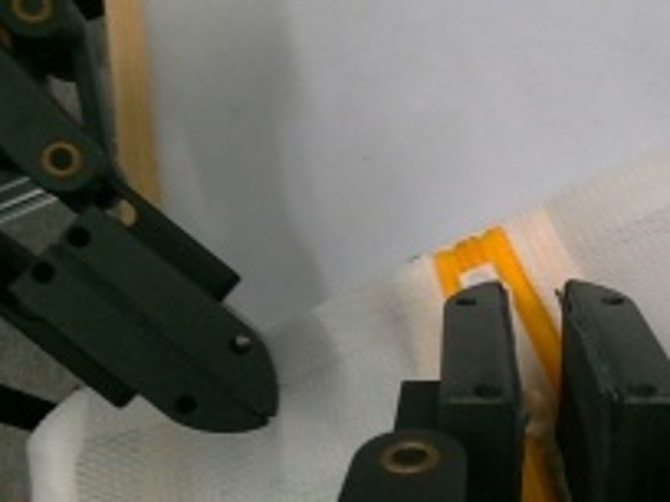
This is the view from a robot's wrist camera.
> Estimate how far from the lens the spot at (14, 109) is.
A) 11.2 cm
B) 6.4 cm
A
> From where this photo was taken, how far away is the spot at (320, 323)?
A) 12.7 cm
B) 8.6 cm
A
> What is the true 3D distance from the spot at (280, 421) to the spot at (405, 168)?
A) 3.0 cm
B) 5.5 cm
B
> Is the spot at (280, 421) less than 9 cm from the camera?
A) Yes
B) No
B
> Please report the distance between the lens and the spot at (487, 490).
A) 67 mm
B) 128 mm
A
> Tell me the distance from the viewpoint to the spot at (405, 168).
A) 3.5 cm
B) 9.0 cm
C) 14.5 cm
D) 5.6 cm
C
